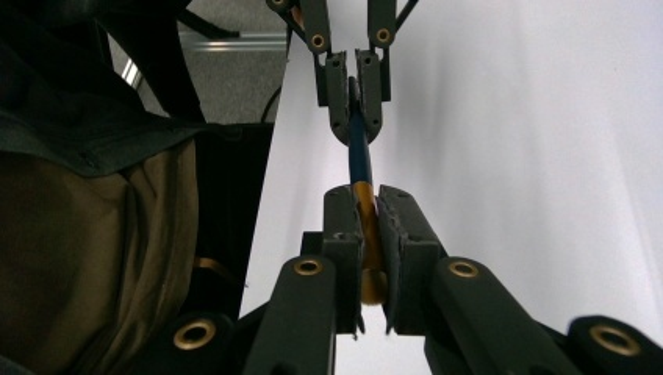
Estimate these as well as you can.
What is the distance between the camera and the surface at (629, 183)?
A) 39.4 cm
B) 23.0 cm
Answer: B
What depth does the camera see the surface at (252, 53) at?
A) 113.1 cm
B) 37.2 cm
C) 64.9 cm
D) 197.2 cm
Answer: A
Under 60 cm from the camera, the surface at (205, 44)?
A) No
B) Yes
Answer: A
What depth would a depth sensor at the camera report for the surface at (204, 100)?
A) 107.8 cm
B) 225.5 cm
Answer: A
How far off is the surface at (490, 78) from whoever took this picture?
A) 7.2 cm
B) 3.6 cm
C) 27.9 cm
D) 14.1 cm
Answer: C
Estimate how far from the lens the surface at (105, 103) is.
A) 55.8 cm
B) 19.5 cm
C) 94.5 cm
D) 33.0 cm
Answer: D
